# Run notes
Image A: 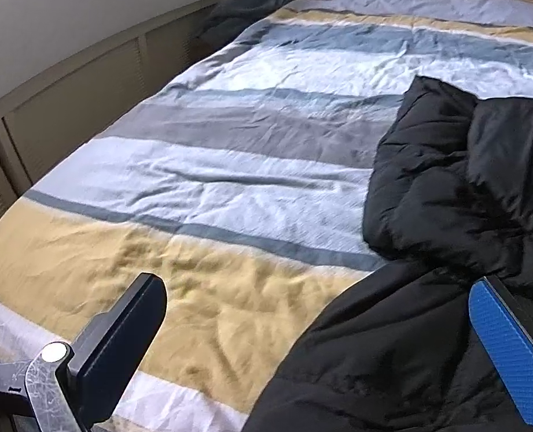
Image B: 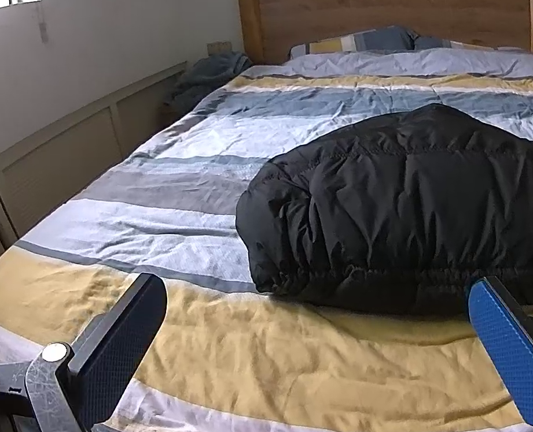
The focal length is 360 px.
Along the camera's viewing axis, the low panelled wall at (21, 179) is 1.125 m out.
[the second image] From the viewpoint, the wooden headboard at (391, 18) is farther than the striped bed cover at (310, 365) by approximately 1.267 m.
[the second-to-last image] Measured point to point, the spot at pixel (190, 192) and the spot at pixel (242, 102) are 0.291 m apart.
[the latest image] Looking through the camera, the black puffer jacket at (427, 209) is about 0.373 m away.
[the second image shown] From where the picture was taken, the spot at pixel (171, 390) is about 0.369 m away.
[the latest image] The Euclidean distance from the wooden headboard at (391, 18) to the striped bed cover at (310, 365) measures 1.886 m.
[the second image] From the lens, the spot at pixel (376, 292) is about 0.385 m away.
